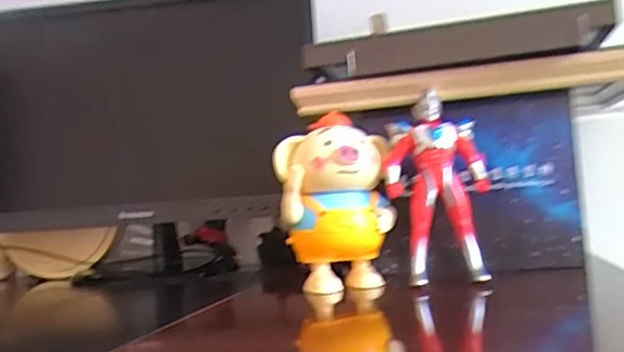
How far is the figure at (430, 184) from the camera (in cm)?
53.8
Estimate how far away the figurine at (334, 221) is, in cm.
54.8
